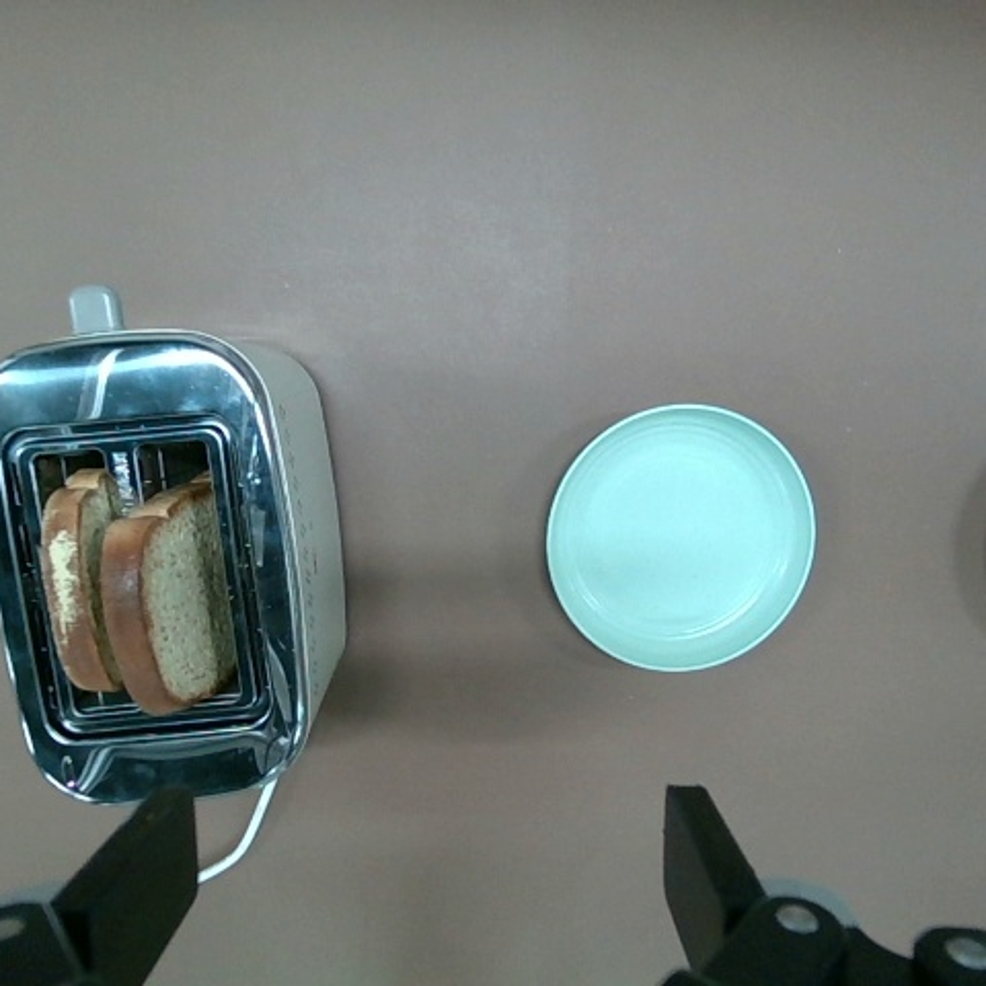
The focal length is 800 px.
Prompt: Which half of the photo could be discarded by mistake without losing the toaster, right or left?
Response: right

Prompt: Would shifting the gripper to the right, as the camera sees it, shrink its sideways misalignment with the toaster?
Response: no

